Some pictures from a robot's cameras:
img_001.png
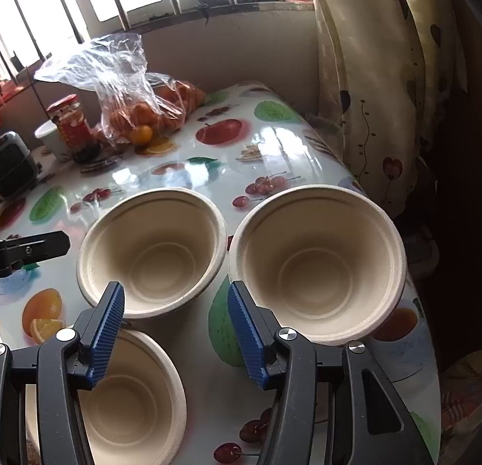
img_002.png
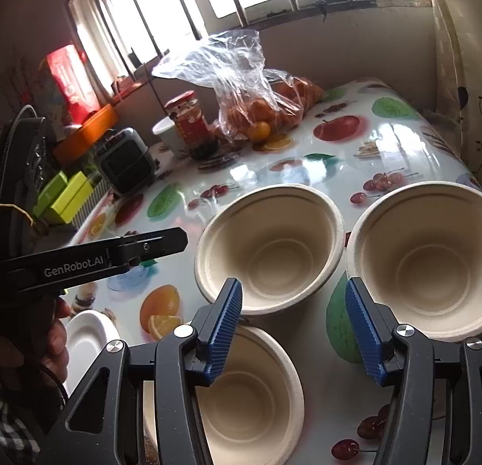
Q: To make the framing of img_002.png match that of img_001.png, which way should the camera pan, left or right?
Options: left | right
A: right
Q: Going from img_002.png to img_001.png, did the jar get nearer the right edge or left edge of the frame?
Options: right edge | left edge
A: left edge
